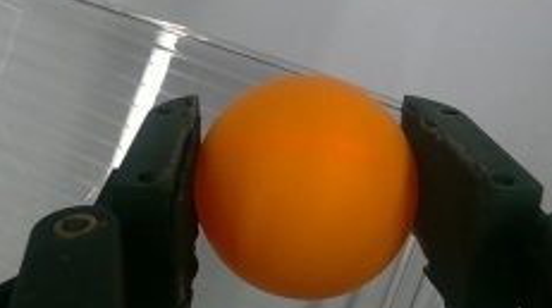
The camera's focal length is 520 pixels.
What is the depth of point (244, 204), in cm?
7.4
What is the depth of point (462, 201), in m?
0.069
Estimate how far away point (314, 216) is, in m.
0.072
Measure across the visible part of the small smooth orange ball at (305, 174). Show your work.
True span ~ 3.4 cm
Endpoints: (305, 77), (305, 297)
Span in pixels = 297 - 77 = 220 px
